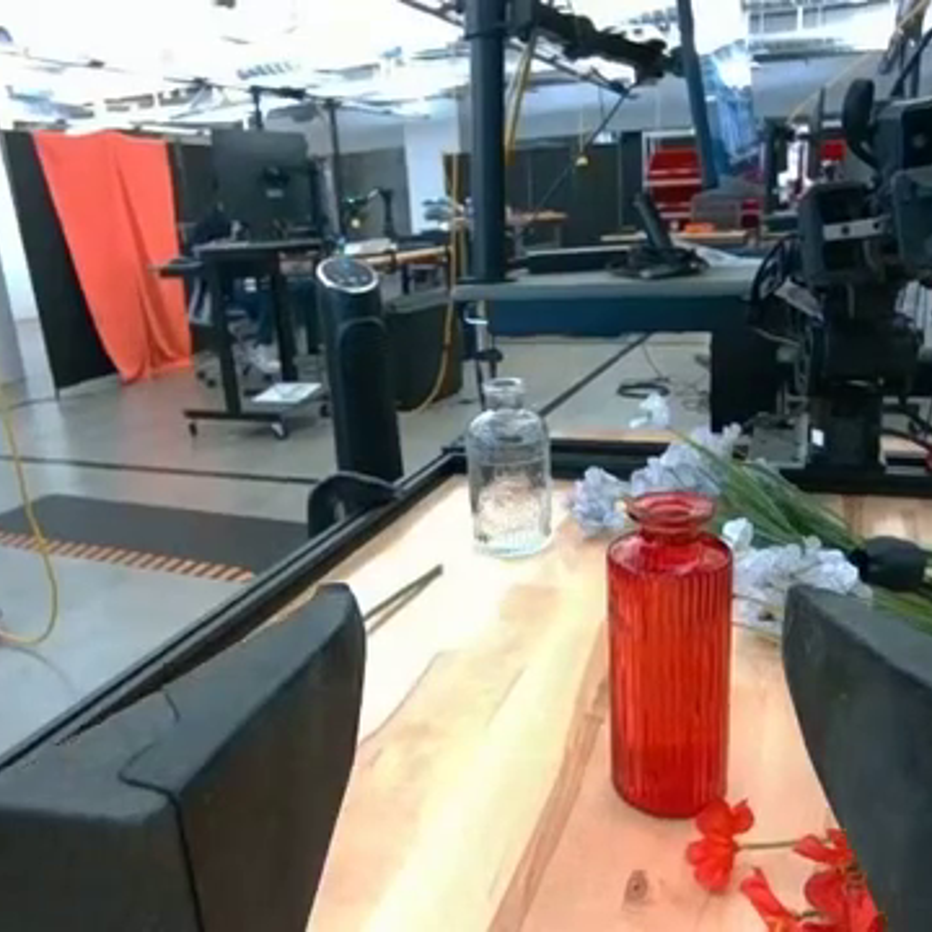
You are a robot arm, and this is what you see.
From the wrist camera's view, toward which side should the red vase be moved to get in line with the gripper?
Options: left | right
left
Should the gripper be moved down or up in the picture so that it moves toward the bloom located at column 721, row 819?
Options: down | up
down
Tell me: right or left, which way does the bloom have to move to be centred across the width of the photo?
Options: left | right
left
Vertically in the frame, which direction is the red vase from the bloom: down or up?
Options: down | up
up
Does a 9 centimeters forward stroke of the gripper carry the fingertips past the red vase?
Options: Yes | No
No
